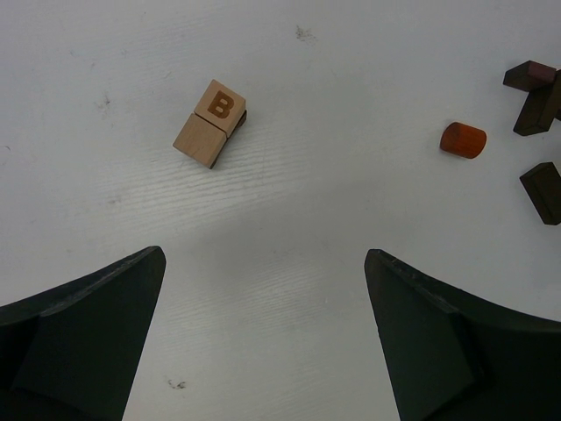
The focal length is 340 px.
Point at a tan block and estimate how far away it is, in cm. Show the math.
Pixel: (221, 105)
Edges: (203, 96), (239, 119)
Span in the image = sqrt((239 - 203)^2 + (119 - 96)^2) = 43 px
Actual span ≈ 3.2 cm
Depth = focal length * actual span / span in the image = 340 * 3.2 / 43 = 25.3 cm
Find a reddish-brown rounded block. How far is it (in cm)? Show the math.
Pixel: (465, 140)
Edges: (444, 134), (483, 147)
Span in the image = sqrt((483 - 444)^2 + (147 - 134)^2) = 41 px
Actual span ≈ 3.7 cm
Depth = focal length * actual span / span in the image = 340 * 3.7 / 41 = 30.7 cm
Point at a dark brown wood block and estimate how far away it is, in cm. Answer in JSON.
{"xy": [529, 76], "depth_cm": 32.0}
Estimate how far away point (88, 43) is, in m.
0.305
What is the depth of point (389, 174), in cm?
33.9
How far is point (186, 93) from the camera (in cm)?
31.6
